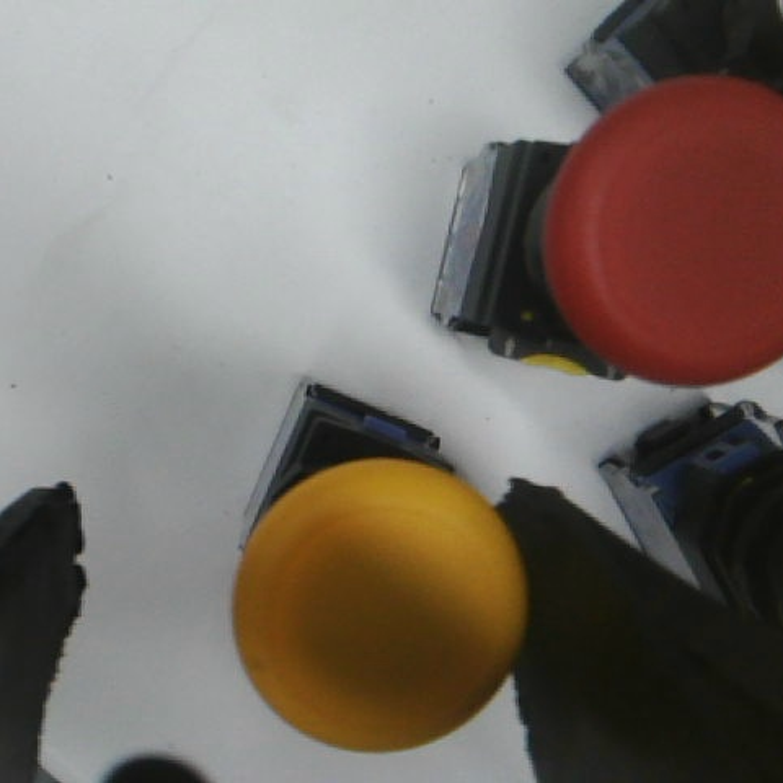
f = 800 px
If you crop this photo a little at a time from the top edge, which of the yellow button at (x=380, y=604) or the red button at (x=674, y=232) gets cut off first? -> the red button
If a cloth is pulled across the picture starting from the left edge, which gets covered first: the yellow button at (x=380, y=604) or the red button at (x=674, y=232)? -> the yellow button
Which side of the red button at (x=674, y=232) do I nudge, right or left, so it ends up farther from the middle of the image? -> left
Taking image rows numbered from the bottom, is the row of the red button at (x=674, y=232) minus the row of the yellow button at (x=380, y=604) positive or negative? -> positive
